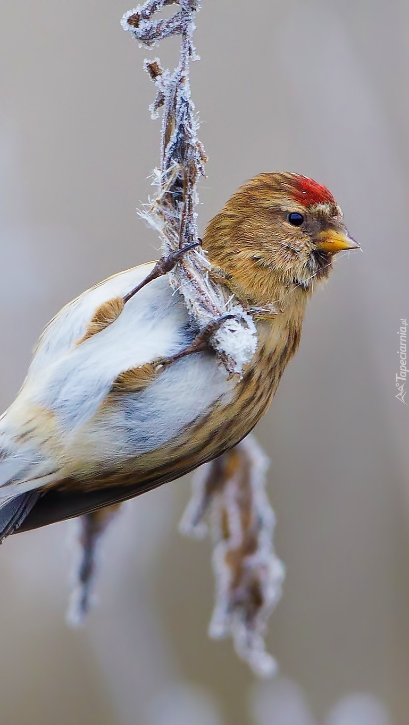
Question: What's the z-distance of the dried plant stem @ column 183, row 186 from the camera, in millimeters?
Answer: 204

